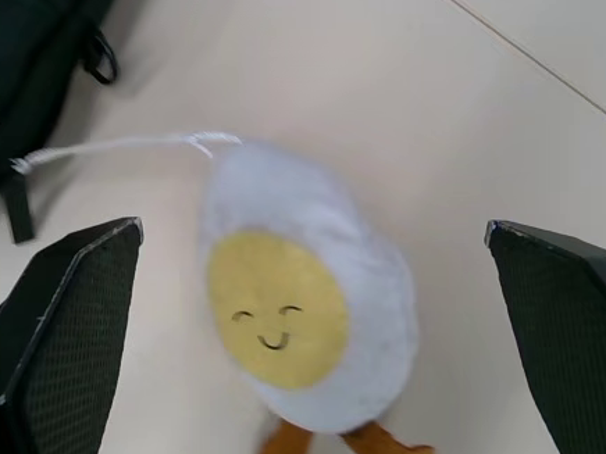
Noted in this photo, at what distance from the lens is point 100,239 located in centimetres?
8.4

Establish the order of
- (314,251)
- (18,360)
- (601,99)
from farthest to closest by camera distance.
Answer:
(601,99) → (314,251) → (18,360)

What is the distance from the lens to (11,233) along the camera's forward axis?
169 mm

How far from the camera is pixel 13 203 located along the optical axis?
0.556 feet

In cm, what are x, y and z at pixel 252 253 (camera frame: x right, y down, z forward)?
(-1.4, 0.7, 15.4)

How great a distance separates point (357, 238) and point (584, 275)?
79mm

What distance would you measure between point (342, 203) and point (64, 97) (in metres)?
0.104

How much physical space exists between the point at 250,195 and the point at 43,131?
0.258 ft

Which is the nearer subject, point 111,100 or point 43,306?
point 43,306

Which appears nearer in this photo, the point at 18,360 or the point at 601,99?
the point at 18,360

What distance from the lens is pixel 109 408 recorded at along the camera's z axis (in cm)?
8.3

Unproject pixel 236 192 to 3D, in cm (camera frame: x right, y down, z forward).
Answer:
(-1.9, -1.0, 15.7)

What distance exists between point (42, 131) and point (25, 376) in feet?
0.455

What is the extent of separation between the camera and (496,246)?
0.110m

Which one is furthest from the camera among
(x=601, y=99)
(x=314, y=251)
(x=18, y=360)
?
(x=601, y=99)

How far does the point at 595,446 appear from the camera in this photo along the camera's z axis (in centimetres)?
7.5

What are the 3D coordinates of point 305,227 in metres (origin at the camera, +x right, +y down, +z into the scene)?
(0.000, 0.000, 0.151)

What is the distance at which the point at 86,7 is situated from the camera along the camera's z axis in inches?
6.79

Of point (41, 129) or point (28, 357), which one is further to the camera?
point (41, 129)

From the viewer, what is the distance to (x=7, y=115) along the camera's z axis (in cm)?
16.1

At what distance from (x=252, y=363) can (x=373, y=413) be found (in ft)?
0.122

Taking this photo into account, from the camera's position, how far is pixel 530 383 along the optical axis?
0.093m
